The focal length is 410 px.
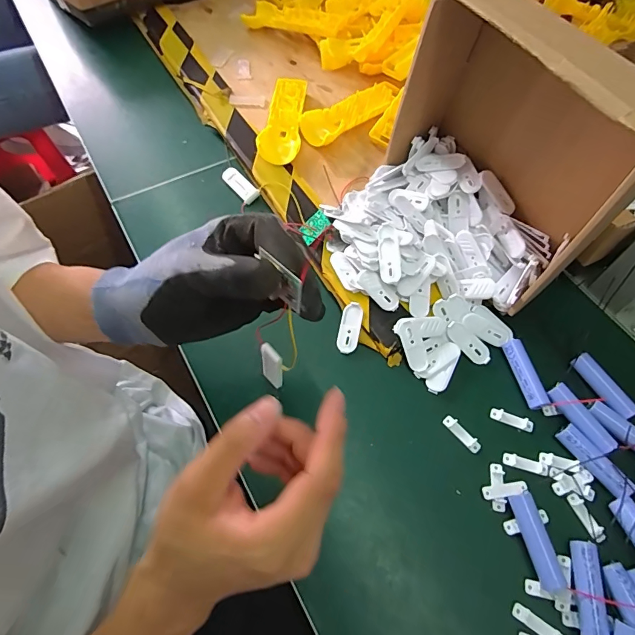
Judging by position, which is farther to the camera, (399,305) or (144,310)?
(399,305)

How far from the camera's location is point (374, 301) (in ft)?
1.345

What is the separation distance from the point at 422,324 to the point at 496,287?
0.078m

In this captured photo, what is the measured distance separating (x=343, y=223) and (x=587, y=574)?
0.354m

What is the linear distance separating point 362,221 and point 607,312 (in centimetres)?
26.8

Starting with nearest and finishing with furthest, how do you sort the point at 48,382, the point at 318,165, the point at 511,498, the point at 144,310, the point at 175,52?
the point at 144,310 < the point at 48,382 < the point at 511,498 < the point at 318,165 < the point at 175,52

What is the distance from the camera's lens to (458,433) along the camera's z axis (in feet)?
1.184

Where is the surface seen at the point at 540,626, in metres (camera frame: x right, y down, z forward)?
(0.158, 0.219, 0.290)

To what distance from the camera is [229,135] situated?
1.779 ft

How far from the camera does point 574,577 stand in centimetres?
29.8

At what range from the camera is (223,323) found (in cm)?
29.4

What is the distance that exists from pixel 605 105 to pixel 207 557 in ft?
1.129

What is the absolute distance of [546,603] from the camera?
29.7 cm

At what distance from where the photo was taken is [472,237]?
40.3 centimetres

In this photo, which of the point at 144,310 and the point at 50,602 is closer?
the point at 144,310

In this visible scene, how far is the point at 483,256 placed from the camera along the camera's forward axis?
0.399m

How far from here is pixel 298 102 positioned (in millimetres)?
556

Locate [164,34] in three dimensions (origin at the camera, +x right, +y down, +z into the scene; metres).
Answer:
(-0.239, -0.443, 0.657)

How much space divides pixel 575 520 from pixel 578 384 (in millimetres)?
119

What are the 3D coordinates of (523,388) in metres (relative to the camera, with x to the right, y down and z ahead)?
(0.187, 0.064, 0.369)

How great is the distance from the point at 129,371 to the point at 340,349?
0.283 meters

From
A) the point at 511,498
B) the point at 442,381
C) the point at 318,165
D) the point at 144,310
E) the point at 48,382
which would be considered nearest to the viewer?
the point at 144,310

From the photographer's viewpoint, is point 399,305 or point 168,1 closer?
point 399,305
